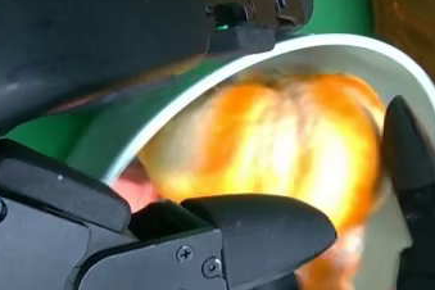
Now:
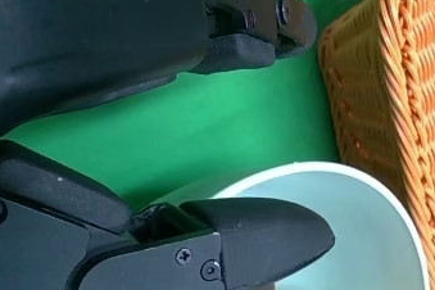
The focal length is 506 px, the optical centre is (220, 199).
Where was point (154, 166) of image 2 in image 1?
hidden
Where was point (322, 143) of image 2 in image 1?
out of view
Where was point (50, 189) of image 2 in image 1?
on the gripper
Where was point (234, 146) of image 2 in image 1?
hidden
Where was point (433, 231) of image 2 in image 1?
out of view
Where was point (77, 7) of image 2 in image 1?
on the gripper
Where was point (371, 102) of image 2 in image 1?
out of view
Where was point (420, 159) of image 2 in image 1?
out of view
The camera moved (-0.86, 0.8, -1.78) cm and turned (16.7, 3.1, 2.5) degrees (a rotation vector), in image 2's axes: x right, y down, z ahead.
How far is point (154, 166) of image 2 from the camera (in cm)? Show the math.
Same point in image 1: hidden, so can't triangulate
Depth ≈ 26.6 cm
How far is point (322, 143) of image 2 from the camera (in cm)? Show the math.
Same point in image 1: out of view, so can't triangulate
Depth ≈ 33.3 cm
